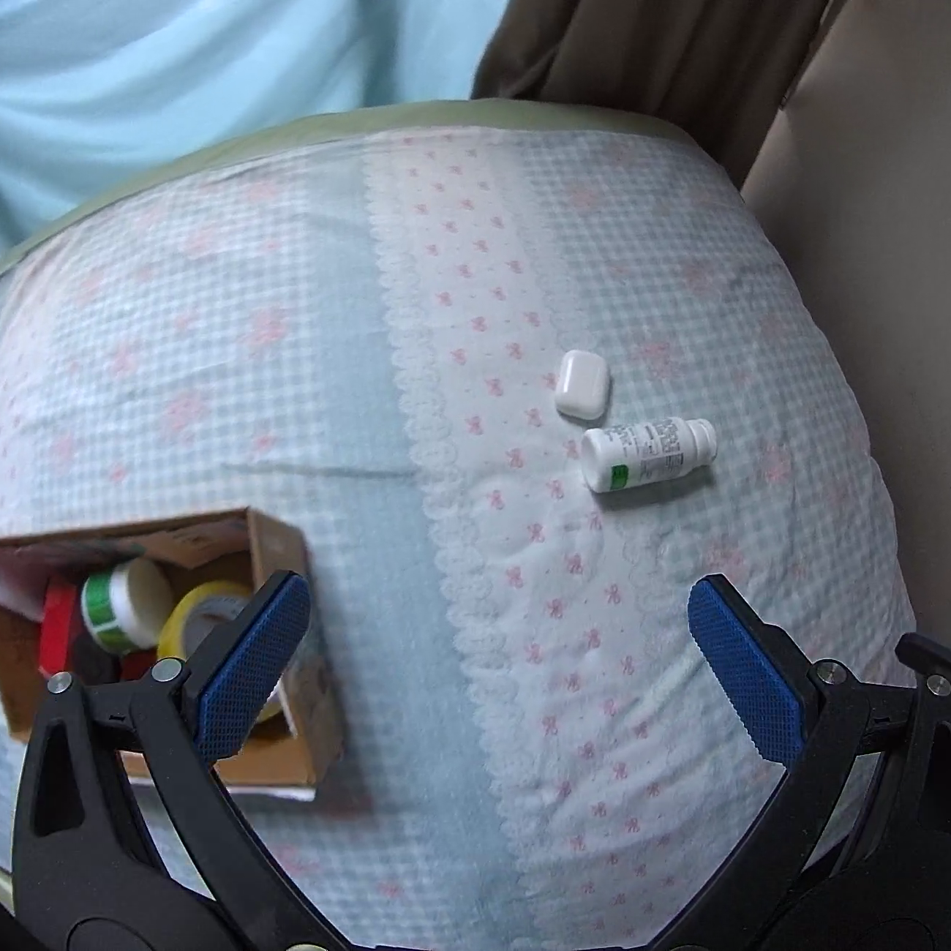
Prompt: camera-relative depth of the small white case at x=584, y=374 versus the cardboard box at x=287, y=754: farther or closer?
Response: farther

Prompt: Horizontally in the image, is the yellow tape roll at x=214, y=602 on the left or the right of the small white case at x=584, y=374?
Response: left

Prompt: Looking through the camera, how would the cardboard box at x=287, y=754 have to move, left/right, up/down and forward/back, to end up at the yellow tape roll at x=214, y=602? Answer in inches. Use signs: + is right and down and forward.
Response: (-2.1, -3.5, 1.2)

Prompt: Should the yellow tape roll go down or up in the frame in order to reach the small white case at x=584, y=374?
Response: up

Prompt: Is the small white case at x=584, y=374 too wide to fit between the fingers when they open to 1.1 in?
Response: Yes.

